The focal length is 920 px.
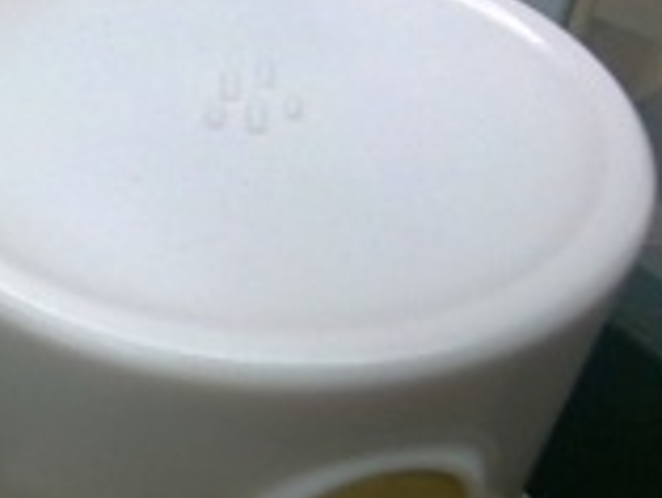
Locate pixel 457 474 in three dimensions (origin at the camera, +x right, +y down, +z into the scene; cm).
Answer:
(0.8, 1.5, 6.3)

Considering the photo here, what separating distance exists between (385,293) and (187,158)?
0.054 feet

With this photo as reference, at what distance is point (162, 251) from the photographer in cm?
5.5

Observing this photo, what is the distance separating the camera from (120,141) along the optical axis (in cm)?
6.2

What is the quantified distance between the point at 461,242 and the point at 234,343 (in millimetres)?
17

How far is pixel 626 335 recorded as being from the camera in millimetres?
82

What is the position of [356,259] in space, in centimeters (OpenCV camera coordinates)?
(0.1, 0.1, 5.7)

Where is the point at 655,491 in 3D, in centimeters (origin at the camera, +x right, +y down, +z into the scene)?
(2.5, 1.9, 8.1)

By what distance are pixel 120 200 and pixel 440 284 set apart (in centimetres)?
2.0

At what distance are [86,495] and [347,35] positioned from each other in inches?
1.59

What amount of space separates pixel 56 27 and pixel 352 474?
0.04 metres

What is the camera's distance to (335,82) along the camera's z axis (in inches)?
2.76

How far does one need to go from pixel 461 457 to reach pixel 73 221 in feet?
0.09

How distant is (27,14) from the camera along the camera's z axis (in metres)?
0.07

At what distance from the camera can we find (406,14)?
3.05 inches

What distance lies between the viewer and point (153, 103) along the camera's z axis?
65 millimetres

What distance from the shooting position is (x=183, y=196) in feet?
0.19

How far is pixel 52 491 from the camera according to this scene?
5.9 centimetres
